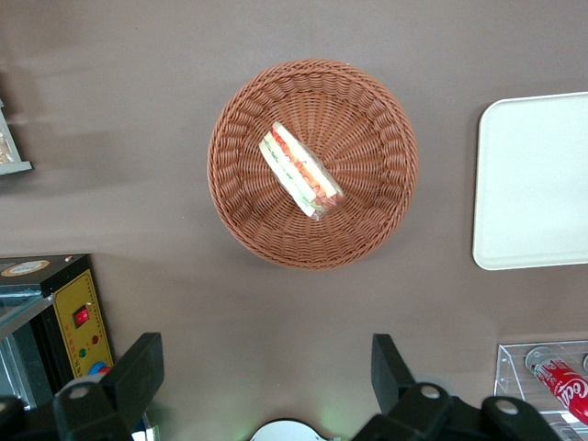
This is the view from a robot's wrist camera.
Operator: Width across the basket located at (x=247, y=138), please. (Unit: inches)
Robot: About 11.4 inches across.
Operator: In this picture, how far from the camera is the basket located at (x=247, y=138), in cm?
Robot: About 52.9 centimeters.
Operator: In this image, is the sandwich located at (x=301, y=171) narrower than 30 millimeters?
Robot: no
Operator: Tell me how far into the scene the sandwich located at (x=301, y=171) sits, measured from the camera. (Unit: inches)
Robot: Approximately 17.8 inches.
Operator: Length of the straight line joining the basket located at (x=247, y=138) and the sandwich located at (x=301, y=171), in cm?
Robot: They're about 12.6 centimeters apart.
